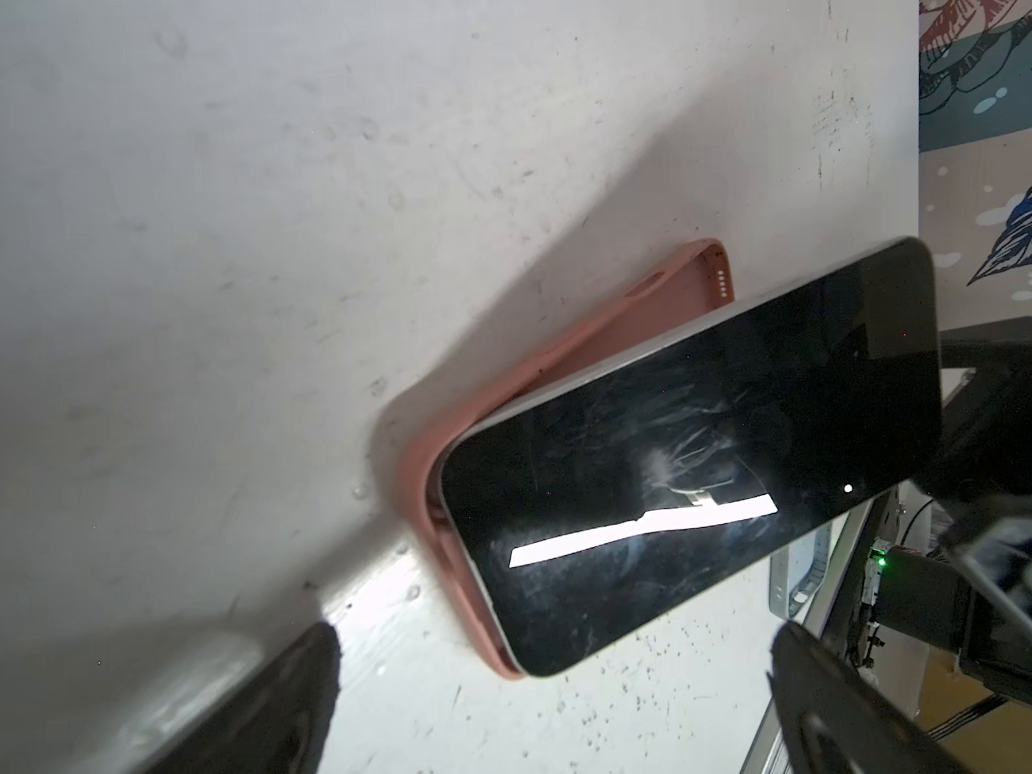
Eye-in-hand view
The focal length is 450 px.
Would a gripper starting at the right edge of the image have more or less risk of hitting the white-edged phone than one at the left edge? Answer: More
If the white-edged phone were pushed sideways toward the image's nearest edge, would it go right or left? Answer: Right
